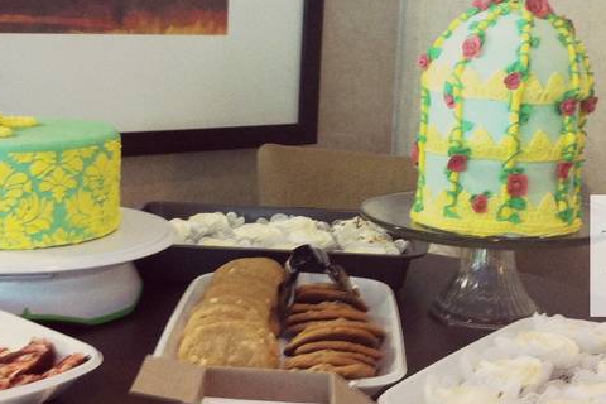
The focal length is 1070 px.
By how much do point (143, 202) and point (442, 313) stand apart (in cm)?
97

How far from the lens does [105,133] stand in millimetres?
1386

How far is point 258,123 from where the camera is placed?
246 cm

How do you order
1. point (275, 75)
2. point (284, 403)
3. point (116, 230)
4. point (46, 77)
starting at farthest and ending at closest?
point (275, 75)
point (46, 77)
point (116, 230)
point (284, 403)

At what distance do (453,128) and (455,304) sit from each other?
0.25 meters

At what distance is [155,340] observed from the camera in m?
1.32

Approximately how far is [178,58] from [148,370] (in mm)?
1407

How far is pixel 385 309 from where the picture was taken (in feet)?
4.53

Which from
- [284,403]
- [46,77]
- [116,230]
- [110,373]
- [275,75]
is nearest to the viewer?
[284,403]

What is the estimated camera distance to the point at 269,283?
137 centimetres

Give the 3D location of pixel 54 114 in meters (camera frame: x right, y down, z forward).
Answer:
(-0.48, -0.17, 2.08)

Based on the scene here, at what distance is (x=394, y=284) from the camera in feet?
5.01

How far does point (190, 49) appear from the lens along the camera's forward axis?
2.28 metres

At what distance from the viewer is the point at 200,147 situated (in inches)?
91.0

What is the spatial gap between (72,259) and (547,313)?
2.28ft

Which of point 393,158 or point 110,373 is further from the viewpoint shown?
point 393,158

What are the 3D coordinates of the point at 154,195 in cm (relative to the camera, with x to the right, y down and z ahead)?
(-32, -1, 229)

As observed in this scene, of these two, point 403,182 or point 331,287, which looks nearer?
point 331,287

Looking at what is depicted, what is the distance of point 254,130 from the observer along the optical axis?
7.95 ft

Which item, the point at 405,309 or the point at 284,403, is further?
the point at 405,309

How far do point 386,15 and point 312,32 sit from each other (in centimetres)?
29

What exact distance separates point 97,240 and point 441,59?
20.2 inches

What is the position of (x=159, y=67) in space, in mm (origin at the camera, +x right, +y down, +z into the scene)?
(-298, -280, 2234)
